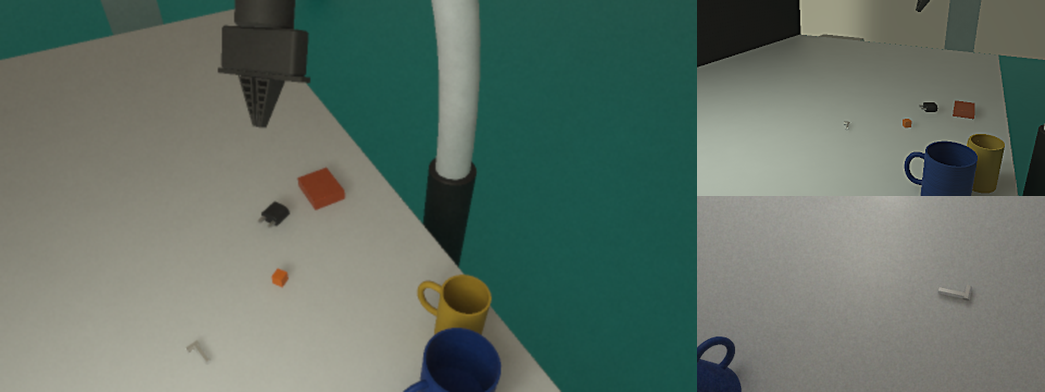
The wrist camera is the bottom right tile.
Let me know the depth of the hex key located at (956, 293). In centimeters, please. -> 47.8
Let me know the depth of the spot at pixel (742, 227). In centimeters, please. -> 59.7
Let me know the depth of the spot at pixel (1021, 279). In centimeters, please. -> 47.4
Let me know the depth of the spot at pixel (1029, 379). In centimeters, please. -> 43.3
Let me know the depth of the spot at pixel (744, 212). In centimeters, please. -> 60.7
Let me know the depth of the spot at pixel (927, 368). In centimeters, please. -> 46.3
